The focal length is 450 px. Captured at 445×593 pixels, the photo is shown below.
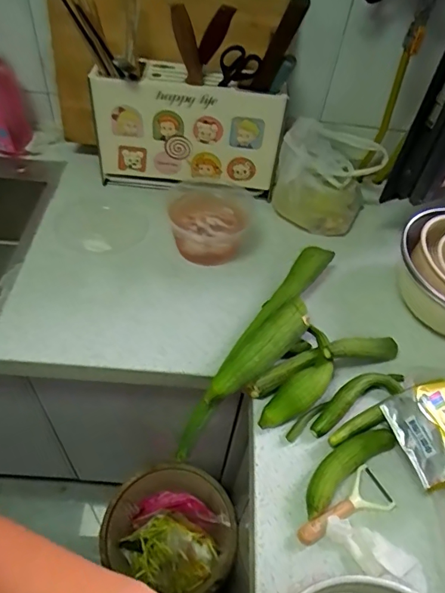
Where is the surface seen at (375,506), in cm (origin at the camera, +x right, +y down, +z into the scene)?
(19.9, 27.3, 58.2)

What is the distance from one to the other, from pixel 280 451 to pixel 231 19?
68.6 centimetres

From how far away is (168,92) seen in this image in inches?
31.25

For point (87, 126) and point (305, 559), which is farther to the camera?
point (87, 126)

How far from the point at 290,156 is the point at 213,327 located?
373 millimetres

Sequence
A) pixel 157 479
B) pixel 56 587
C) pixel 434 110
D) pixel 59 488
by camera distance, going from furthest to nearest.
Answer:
pixel 59 488 > pixel 157 479 > pixel 434 110 > pixel 56 587

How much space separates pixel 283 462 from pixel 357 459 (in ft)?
0.323

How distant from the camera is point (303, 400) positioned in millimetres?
634

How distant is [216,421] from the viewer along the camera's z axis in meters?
1.090

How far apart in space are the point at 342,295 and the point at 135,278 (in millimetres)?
385

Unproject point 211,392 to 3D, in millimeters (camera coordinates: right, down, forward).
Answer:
(-15, 132, 616)

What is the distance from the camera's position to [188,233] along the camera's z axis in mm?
795

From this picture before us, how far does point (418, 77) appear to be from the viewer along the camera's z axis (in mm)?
835

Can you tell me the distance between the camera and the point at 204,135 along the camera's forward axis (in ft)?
2.776

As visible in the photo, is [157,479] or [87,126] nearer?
[87,126]

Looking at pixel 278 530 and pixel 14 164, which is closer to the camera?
pixel 278 530

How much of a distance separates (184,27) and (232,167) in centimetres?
25.9

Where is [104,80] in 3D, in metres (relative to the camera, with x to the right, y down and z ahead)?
(-0.206, -0.378, 0.785)

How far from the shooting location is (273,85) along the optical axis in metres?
0.777

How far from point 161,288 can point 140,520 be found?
616mm

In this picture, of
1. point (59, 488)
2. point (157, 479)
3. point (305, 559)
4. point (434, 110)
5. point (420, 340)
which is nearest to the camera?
point (305, 559)

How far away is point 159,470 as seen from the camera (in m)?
1.075

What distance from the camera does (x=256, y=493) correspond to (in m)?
0.586
